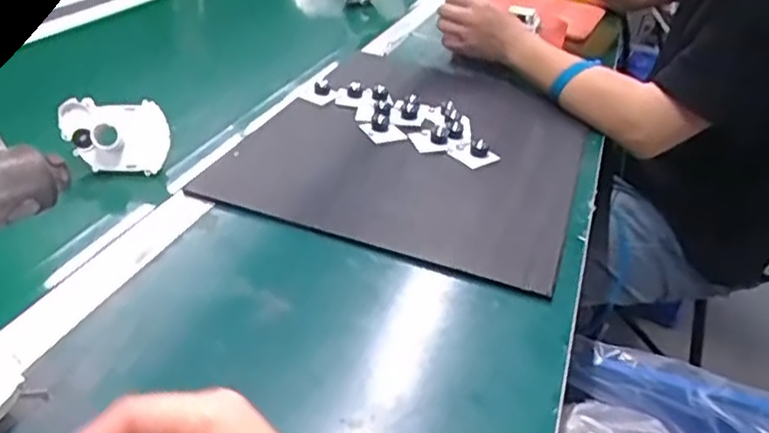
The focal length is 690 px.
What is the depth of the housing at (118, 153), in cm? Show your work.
Endpoints: (60, 136), (171, 136)
Actual span ≈ 11.0 cm
Span in the image = 171 − 60 = 111 px
Depth = focal length × actual span ÷ span in the image = 690 × 11.0 ÷ 111 = 68.4 cm
